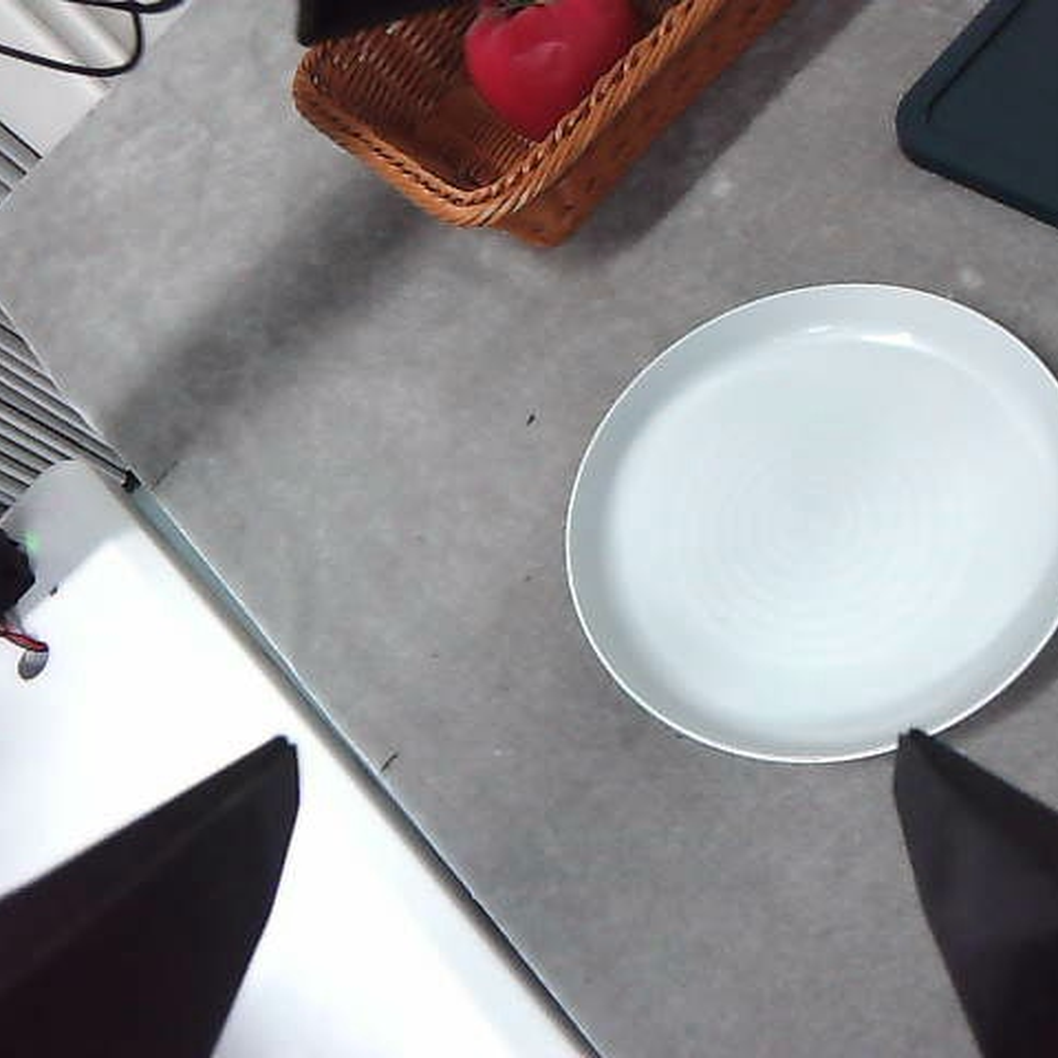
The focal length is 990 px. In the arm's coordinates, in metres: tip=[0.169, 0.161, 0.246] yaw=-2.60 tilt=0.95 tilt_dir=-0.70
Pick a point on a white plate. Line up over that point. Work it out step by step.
White plate: at (832, 523)
Where the gripper would land: (898, 960)
Error right in the picture ≈ -0.001 m
Error up in the picture ≈ 0.145 m
Picture right, in the arm's axes = (cos(yaw), sin(yaw)) = (cos(-2.60), sin(-2.60)) = (-0.857, -0.516)
Picture up, in the arm's axes = (-sin(yaw), cos(yaw)) = (0.516, -0.857)
Move = error right × picture right + error up × picture up = -0.001 × (-0.857, -0.516) + 0.145 × (0.516, -0.857) = (0.076, -0.124) m
Target = tip + move = (0.169, 0.161) + (0.076, -0.124) = (0.245, 0.037) m
Distance to move = √(0.076² + (-0.124)²) = 0.145 m
Lined up before moving (within 0.02 m)? 0.145 ≥ 0.02, so no
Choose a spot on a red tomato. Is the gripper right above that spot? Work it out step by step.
Red tomato: at (538, 54)
Where the gripper would land: (898, 960)
Error right in the picture ≈ -0.092 m
Error up in the picture ≈ 0.362 m
Picture right, in the arm's axes = (cos(yaw), sin(yaw)) = (cos(-2.60), sin(-2.60)) = (-0.857, -0.516)
Picture up, in the arm's axes = (-sin(yaw), cos(yaw)) = (0.516, -0.857)
Move = error right × picture right + error up × picture up = -0.092 × (-0.857, -0.516) + 0.362 × (0.516, -0.857) = (0.266, -0.263) m
Target = tip + move = (0.169, 0.161) + (0.266, -0.263) = (0.435, -0.102) m
Distance to move = √(0.266² + (-0.263)²) = 0.374 m
Lined up (within 0.02 m)? 0.374 ≥ 0.02, so no
